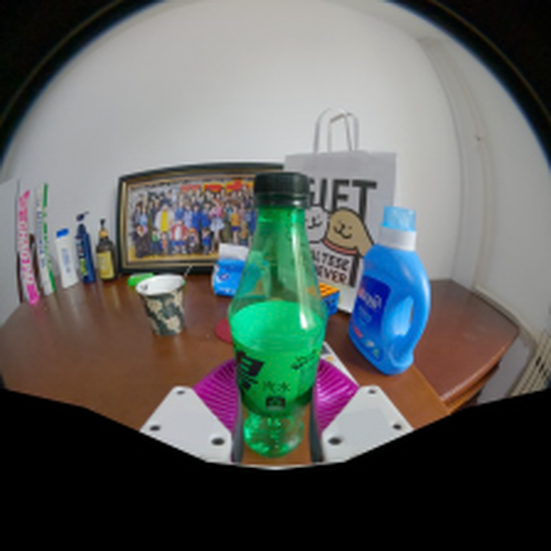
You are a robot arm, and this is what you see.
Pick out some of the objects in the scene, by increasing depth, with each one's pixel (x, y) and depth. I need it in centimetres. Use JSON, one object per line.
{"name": "blue detergent bottle", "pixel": [392, 308], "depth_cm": 27.6}
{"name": "camouflage paper cup", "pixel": [161, 296], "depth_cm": 31.7}
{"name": "white gift bag", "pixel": [350, 190], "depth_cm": 39.7}
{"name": "brown bottle", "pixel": [104, 252], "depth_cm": 52.3}
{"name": "blue tissue pack", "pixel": [227, 271], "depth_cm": 52.4}
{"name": "framed group photo", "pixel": [173, 217], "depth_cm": 62.3}

